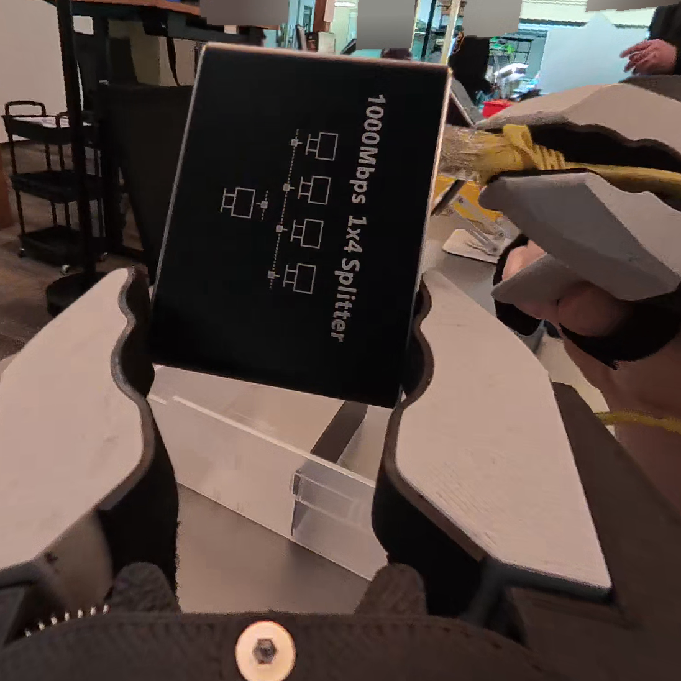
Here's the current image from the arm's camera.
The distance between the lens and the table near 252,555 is 39 cm.
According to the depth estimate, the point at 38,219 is 284 cm from the camera.
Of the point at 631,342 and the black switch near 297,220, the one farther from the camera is the point at 631,342.
